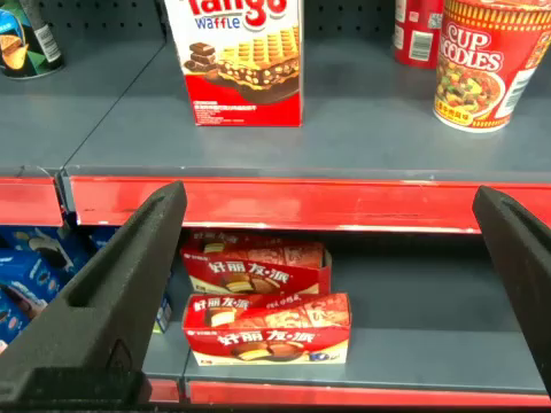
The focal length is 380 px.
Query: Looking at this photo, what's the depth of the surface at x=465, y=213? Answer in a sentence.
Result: It's about 11.0 inches away.
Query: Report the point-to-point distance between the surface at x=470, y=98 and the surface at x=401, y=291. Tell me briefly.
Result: Roughly 18.3 inches.
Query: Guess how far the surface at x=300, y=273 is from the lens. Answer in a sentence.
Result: The surface at x=300, y=273 sits about 24.0 inches away.
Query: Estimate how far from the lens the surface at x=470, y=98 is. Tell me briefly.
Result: Close to 11.7 inches.
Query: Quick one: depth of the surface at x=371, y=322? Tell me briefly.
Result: Looks like 25.4 inches.
